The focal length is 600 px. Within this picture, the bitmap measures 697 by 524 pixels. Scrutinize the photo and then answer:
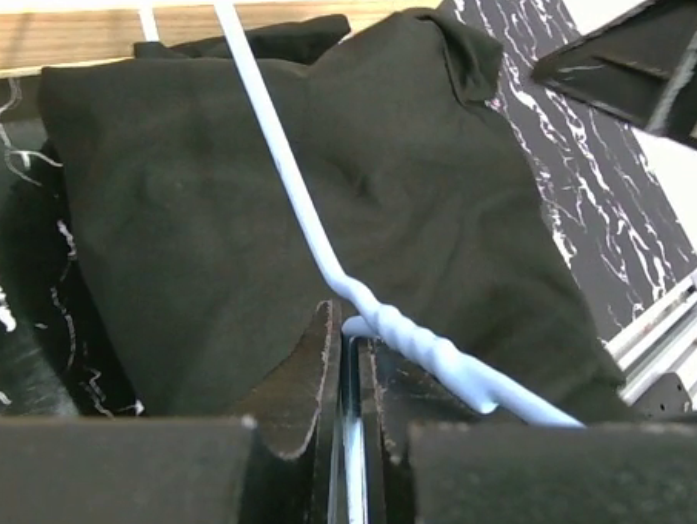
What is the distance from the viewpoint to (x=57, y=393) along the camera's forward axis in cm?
27.1

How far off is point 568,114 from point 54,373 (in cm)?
52.8

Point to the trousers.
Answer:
(408,207)

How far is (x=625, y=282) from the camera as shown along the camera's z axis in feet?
1.839

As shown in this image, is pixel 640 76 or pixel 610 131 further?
pixel 610 131

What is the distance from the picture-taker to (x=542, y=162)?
0.549 m

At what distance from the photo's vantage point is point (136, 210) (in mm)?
234

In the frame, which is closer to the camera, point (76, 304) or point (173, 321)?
point (173, 321)

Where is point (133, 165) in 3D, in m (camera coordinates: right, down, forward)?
(-0.084, -0.038, 0.235)

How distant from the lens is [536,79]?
0.994ft

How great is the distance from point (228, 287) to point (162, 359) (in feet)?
0.121

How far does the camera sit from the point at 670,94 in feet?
0.817

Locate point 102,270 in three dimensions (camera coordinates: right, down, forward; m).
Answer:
(-0.096, 0.003, 0.237)

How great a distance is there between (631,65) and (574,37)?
461 millimetres

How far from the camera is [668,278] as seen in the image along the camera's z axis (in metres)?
0.609

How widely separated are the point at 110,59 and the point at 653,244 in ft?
1.769

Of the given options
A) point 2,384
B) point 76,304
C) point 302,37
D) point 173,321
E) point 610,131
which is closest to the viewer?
point 173,321

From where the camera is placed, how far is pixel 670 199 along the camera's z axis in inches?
26.50

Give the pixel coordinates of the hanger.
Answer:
(282, 150)
